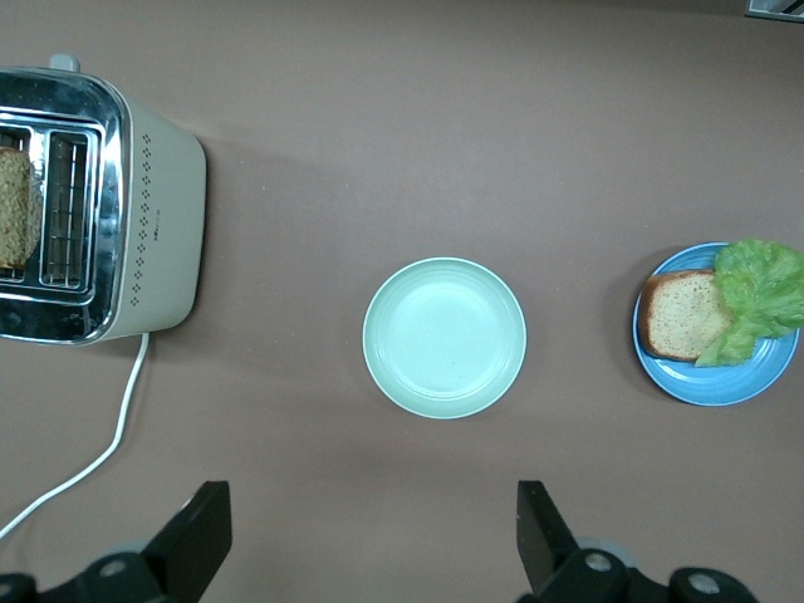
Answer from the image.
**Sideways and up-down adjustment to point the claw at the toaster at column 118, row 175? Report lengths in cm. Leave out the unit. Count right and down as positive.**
[-25.1, -15.7]

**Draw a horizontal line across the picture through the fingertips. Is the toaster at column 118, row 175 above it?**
Yes

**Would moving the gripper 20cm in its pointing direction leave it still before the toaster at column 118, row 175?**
Yes

